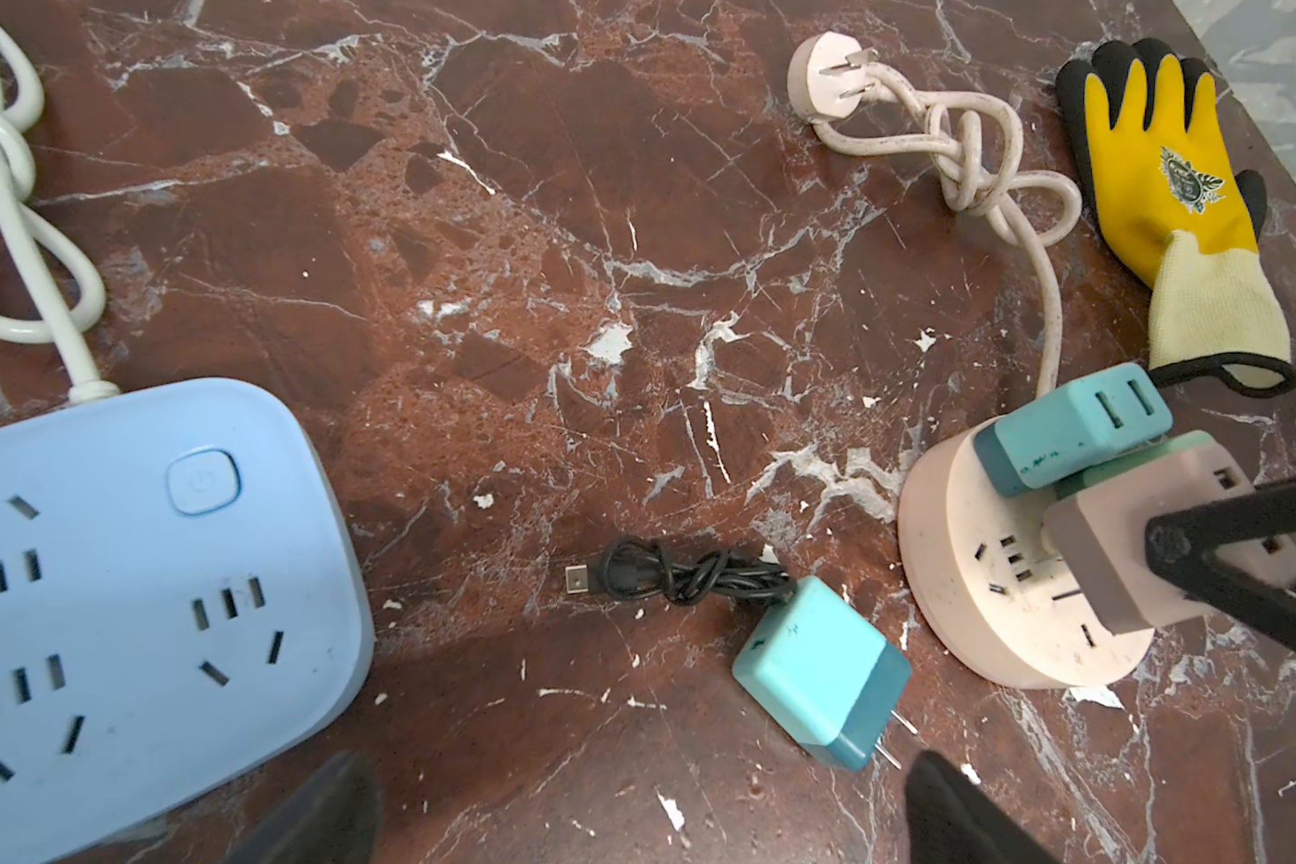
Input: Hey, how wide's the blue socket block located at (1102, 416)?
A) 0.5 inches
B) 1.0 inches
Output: B
